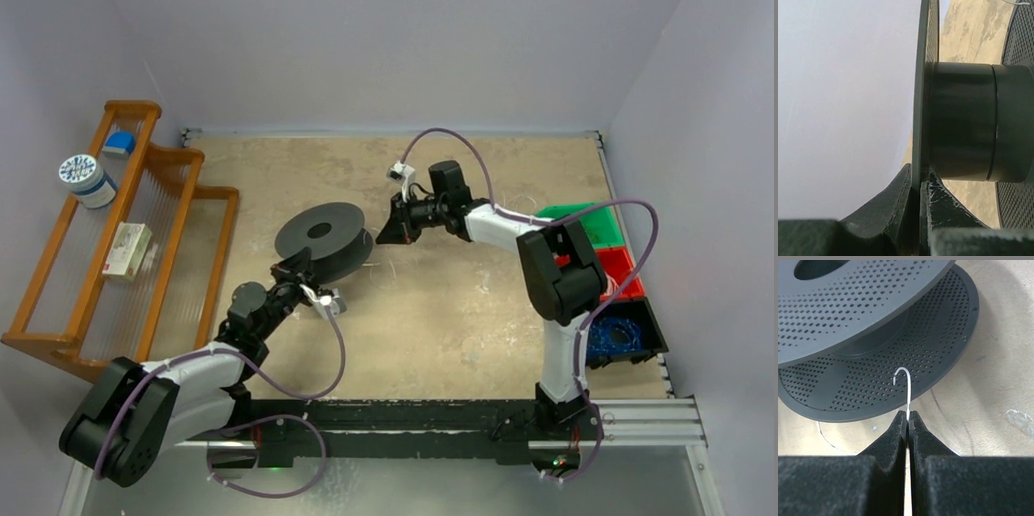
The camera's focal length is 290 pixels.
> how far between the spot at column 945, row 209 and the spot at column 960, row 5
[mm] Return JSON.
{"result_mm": 475}
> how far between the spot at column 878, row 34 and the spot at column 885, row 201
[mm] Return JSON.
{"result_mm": 530}
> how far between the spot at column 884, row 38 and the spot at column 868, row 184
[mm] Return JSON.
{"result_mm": 322}
